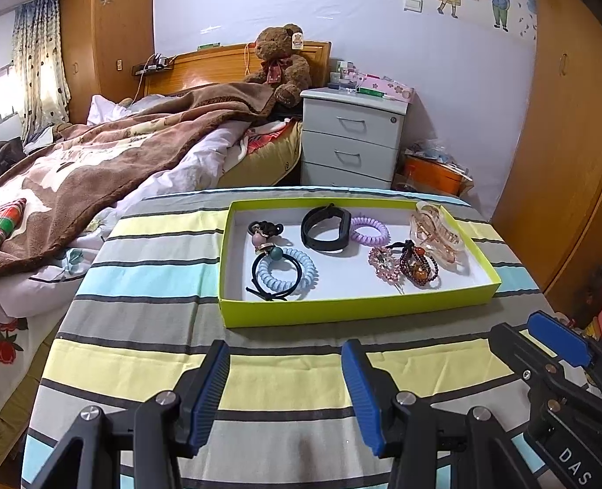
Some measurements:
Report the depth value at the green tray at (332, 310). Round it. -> approx. 8 inches
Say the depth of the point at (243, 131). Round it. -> approx. 35 inches
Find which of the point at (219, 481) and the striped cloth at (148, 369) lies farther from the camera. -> the striped cloth at (148, 369)
